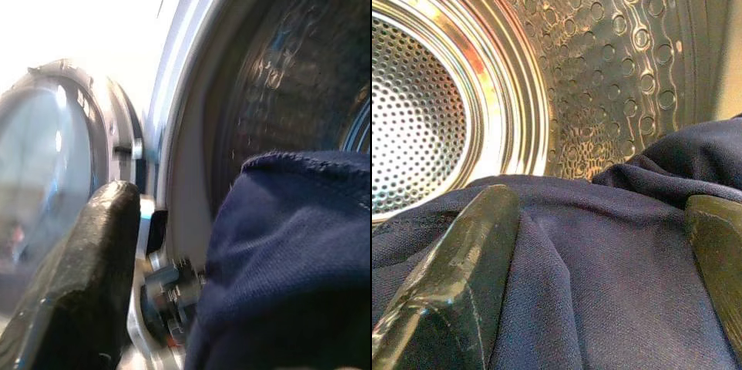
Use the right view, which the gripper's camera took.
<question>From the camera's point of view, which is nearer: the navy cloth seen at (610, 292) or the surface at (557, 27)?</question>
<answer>The navy cloth seen at (610, 292) is nearer.</answer>
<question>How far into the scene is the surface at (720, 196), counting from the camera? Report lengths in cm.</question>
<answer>I'd say 8.9 cm.</answer>
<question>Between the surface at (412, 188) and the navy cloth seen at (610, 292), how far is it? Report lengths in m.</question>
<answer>Roughly 0.549 m in a straight line.</answer>
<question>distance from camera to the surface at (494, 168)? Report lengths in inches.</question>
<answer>Its depth is about 24.6 in.</answer>
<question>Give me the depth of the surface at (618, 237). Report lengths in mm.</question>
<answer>Depth: 103 mm.</answer>
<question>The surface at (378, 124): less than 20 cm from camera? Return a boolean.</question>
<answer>False</answer>
